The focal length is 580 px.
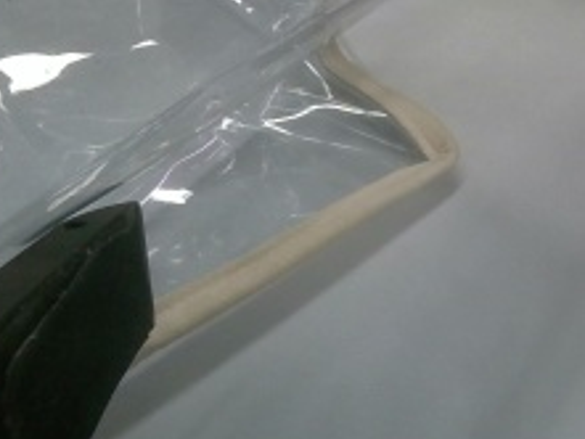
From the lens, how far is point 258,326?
14.6 centimetres

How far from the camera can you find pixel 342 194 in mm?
174

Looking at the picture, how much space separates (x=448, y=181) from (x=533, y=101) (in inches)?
2.39

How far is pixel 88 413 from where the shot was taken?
0.076m

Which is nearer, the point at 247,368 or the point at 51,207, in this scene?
the point at 247,368

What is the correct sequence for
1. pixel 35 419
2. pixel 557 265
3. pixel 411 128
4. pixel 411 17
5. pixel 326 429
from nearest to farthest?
1. pixel 35 419
2. pixel 326 429
3. pixel 557 265
4. pixel 411 128
5. pixel 411 17

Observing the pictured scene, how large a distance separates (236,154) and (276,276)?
5.7 centimetres

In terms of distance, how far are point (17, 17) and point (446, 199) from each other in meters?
0.181

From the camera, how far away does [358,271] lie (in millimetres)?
157

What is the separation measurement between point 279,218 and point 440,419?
0.070 m

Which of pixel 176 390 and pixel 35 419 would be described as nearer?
pixel 35 419

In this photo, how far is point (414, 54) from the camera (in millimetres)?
228

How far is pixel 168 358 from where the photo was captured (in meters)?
0.141

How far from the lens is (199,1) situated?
0.249m

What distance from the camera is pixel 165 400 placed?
0.134 metres

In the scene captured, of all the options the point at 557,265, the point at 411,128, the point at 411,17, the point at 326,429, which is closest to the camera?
the point at 326,429

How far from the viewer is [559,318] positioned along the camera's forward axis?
149mm

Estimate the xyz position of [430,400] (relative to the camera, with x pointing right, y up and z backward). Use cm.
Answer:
(3.3, -4.2, -13.4)

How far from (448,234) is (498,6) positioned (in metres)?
0.148

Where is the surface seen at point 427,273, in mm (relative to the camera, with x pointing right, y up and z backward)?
(38, -15, -158)

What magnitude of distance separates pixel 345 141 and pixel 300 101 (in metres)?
0.025

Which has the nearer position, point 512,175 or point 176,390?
point 176,390

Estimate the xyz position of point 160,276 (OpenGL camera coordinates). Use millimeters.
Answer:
(-34, -15, -157)
